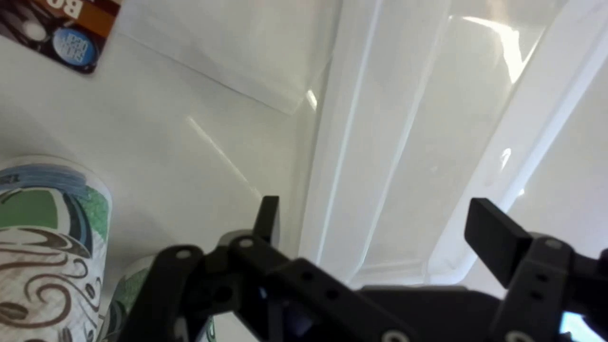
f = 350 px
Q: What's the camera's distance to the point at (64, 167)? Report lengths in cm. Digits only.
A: 18.2
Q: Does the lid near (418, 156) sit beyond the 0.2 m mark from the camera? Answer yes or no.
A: Yes.
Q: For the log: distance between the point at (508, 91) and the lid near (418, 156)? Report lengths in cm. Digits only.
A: 6.7
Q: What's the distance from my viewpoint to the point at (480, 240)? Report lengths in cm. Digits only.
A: 14.6
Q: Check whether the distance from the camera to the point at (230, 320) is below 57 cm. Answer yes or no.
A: Yes.
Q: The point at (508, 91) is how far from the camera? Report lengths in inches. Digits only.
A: 8.7
